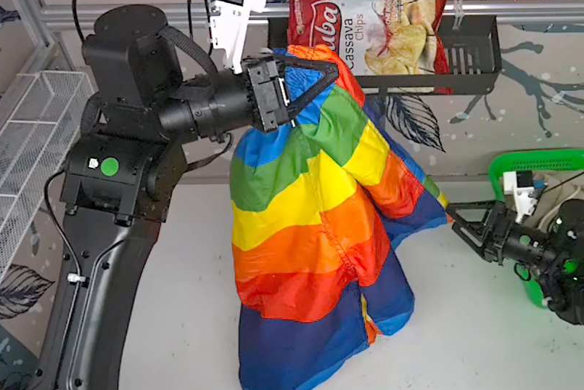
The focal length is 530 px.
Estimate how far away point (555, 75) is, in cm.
110.9
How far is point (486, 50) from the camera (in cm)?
96.2
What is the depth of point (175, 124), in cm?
48.3
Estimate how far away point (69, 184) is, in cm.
43.3
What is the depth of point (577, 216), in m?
0.73
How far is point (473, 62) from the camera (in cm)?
97.3
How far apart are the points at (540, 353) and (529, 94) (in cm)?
54.3
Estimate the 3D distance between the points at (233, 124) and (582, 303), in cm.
50.6
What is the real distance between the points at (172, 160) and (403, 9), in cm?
57.8
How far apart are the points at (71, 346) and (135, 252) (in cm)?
8.7
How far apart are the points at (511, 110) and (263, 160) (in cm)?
74.2
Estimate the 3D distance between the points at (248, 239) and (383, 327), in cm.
26.6
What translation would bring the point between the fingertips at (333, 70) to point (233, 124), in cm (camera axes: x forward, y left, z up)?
-4.3, 9.5, -6.5
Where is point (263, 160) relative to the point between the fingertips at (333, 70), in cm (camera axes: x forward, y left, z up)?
6.9, 8.3, -8.6
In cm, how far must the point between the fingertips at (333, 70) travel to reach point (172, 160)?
19.9
